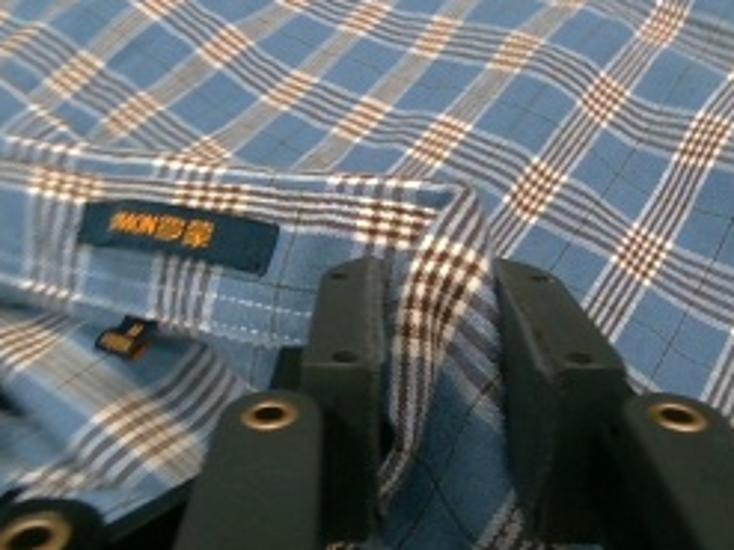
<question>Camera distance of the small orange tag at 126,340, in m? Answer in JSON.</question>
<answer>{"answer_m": 0.144}</answer>
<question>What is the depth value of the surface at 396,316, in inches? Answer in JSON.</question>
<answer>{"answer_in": 3.9}</answer>
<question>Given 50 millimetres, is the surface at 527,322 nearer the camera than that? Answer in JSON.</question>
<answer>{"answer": false}</answer>
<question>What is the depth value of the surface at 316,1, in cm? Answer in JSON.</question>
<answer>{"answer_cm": 24.7}</answer>
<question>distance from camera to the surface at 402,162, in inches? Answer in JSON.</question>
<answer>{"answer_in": 7.5}</answer>
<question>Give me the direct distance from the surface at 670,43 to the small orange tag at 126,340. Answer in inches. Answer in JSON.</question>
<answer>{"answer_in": 7.4}</answer>
